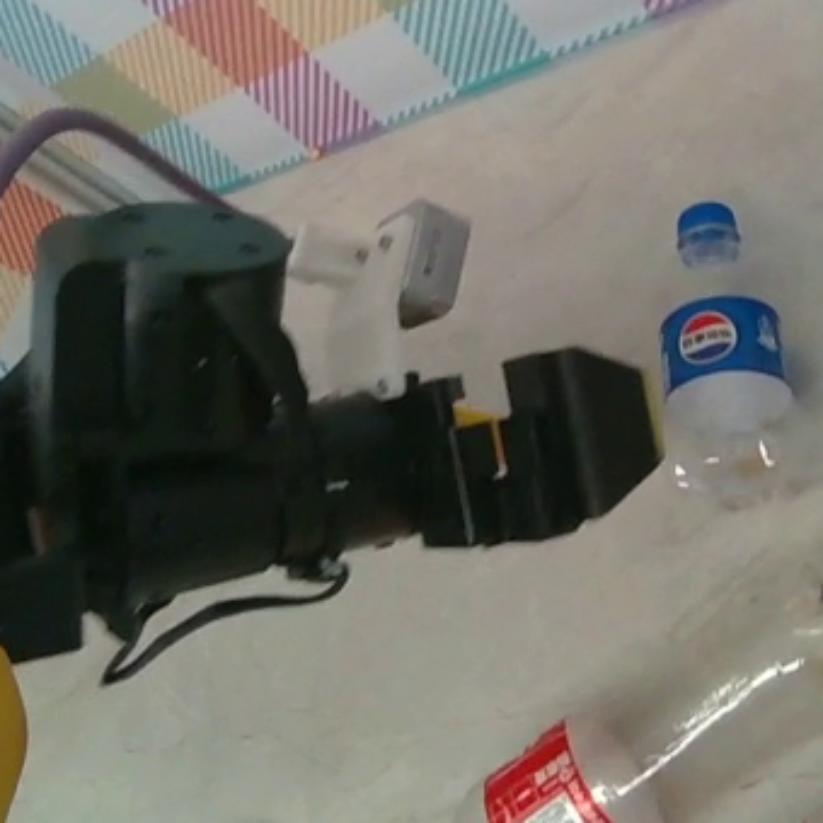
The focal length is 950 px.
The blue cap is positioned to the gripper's right.
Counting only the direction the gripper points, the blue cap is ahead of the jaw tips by 39.6 centimeters.
